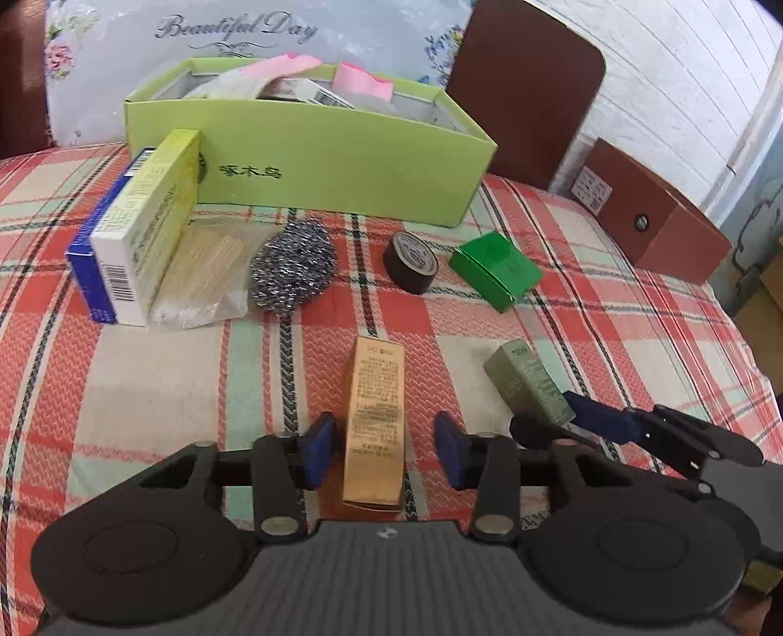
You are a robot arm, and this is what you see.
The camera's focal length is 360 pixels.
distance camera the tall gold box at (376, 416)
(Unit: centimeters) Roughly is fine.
14 cm
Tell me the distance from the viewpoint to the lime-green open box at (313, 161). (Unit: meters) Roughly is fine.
0.24 m
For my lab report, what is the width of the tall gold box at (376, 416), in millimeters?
24 mm
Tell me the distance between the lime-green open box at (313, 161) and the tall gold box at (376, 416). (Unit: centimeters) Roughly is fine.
19 cm
